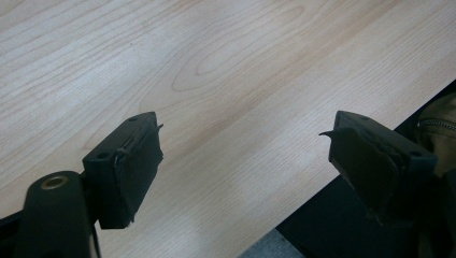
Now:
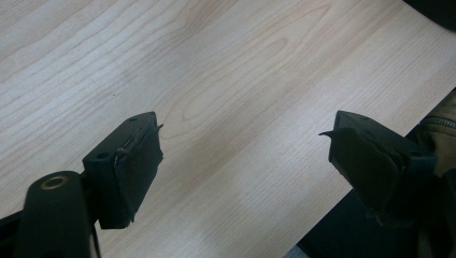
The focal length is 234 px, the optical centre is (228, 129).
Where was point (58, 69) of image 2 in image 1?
[79, 13]
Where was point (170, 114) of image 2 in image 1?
[184, 68]
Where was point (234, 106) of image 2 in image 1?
[248, 67]
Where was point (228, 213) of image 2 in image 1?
[234, 170]
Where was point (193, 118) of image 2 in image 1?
[206, 74]
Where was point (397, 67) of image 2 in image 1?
[410, 45]
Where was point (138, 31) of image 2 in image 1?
out of view
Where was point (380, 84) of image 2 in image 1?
[392, 60]
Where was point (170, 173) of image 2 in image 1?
[180, 125]
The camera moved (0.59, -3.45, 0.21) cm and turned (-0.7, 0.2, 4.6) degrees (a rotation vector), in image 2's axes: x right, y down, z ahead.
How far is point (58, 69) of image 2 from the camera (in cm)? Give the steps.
Match in image 1: (79, 13)
Lens distortion: small
With the camera's turn undone = (79, 13) rotated by (0.7, -0.2, -4.6) degrees = (68, 22)
Parallax in y = 22 - 69 = -47 px
Pixels from centre = 22 - 129 = -107 px
Depth = (focal length * move down - pixels from centre * move ahead) / parallax = (234 * (-3.45) - (-107) * 0.21) / (-47) = (-807.3 - (-22.47)) / (-47) = -784.83 / (-47) = 16.7 cm
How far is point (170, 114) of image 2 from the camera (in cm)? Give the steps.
Match in image 1: (184, 68)
Lens distortion: small
With the camera's turn undone = (184, 68) rotated by (0.7, -0.2, -4.6) degrees = (178, 69)
Parallax in y = 69 - 114 = -45 px
Pixels from centre = 69 - 129 = -60 px
Depth = (focal length * move down - pixels from centre * move ahead) / parallax = (234 * (-3.45) - (-60) * 0.21) / (-45) = (-807.3 - (-12.6)) / (-45) = -794.7 / (-45) = 17.7 cm
